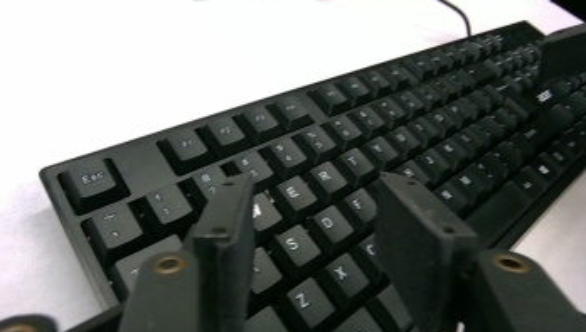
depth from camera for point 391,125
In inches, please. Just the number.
7.9
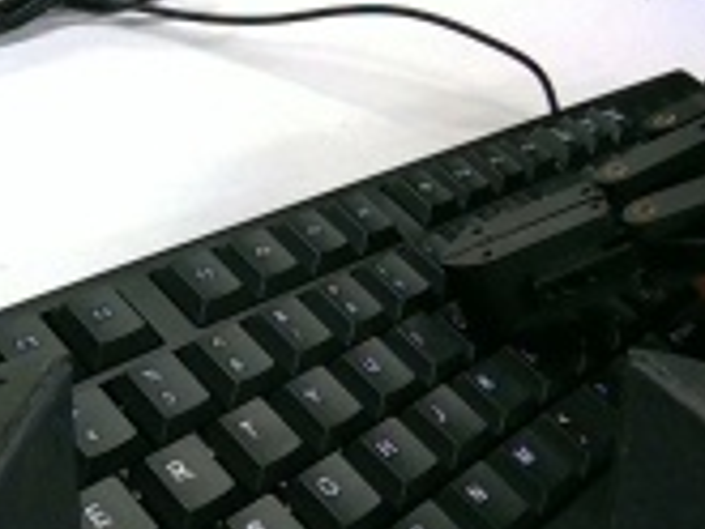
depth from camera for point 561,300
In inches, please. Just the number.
8.9
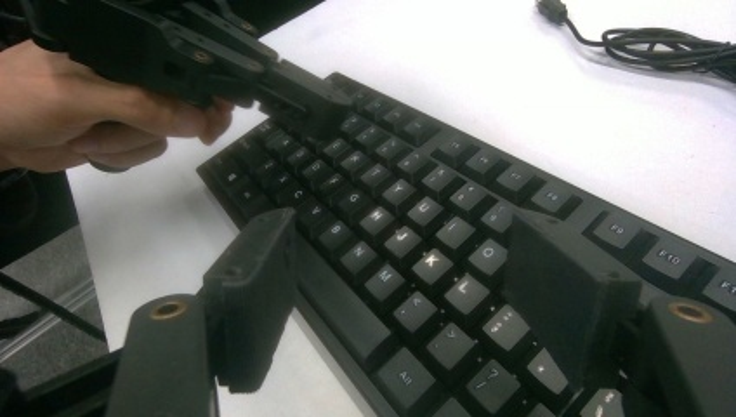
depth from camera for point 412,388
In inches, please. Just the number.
5.2
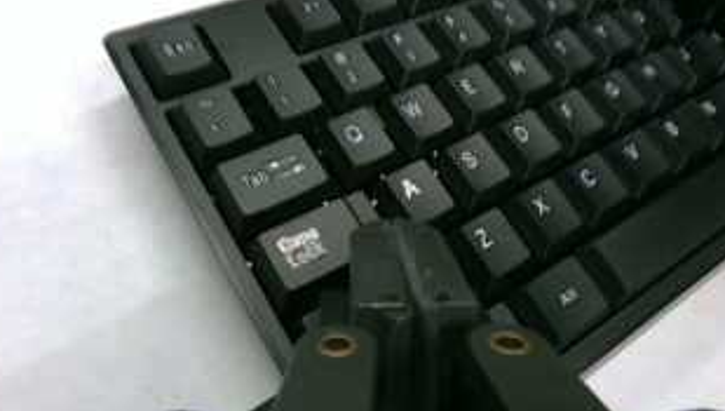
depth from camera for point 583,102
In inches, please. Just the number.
5.7
